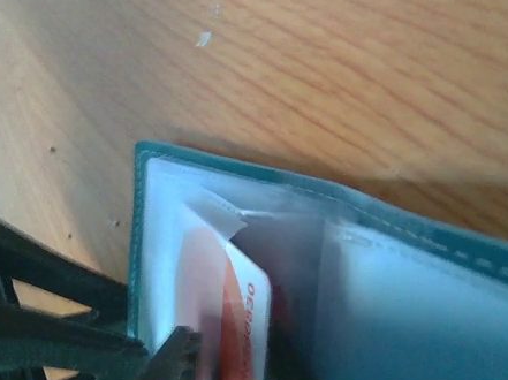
(1) Which vertical adjustment, up or down in the camera picture, aims the jaws straight at the card holder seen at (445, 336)?
Solution: Up
(2) Is the card holder positioned to the left or right of the gripper in this frame?
Solution: Right
